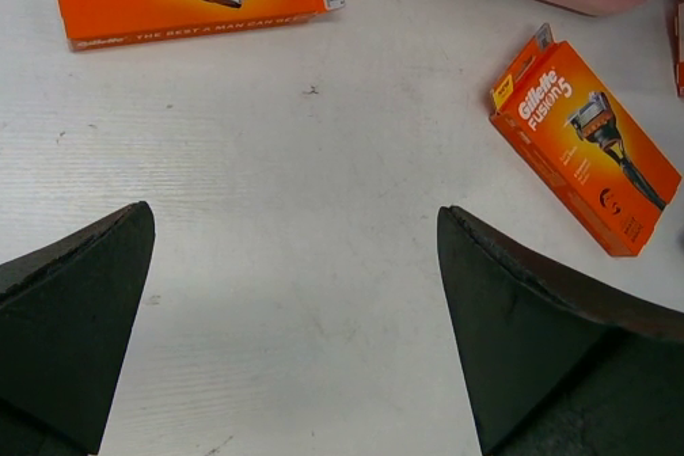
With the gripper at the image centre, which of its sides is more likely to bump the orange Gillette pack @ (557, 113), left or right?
Right
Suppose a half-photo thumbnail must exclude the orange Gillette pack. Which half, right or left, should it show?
Left
